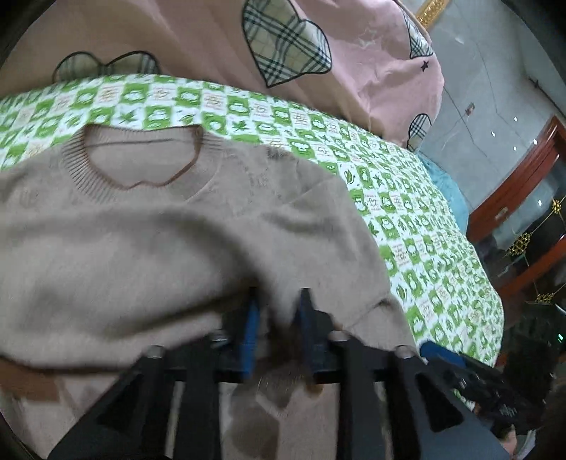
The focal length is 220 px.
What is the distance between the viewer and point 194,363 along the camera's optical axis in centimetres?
6.3

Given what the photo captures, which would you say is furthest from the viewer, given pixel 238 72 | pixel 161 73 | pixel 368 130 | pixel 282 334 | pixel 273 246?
pixel 368 130

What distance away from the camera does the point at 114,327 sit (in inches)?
3.68

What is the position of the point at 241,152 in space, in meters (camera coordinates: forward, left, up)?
(0.230, 0.042, 0.095)

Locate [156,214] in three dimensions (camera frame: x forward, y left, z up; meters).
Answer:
(0.154, 0.097, 0.018)

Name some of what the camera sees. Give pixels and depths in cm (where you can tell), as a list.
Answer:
- small sweater [142, 226]
- green-and-white checked sheet [407, 184]: 41.6 cm

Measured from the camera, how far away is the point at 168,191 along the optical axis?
0.173 meters

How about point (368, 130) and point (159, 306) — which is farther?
point (368, 130)

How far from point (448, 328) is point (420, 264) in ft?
0.380

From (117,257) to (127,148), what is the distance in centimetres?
12.6

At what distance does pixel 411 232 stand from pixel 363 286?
0.189 meters

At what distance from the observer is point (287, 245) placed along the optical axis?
0.203 meters

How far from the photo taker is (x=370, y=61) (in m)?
0.342

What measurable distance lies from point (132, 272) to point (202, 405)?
10.5cm

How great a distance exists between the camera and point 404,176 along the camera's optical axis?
0.434 meters

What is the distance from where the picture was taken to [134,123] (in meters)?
0.190

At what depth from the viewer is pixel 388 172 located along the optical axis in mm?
399

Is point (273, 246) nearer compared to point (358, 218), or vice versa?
point (273, 246)
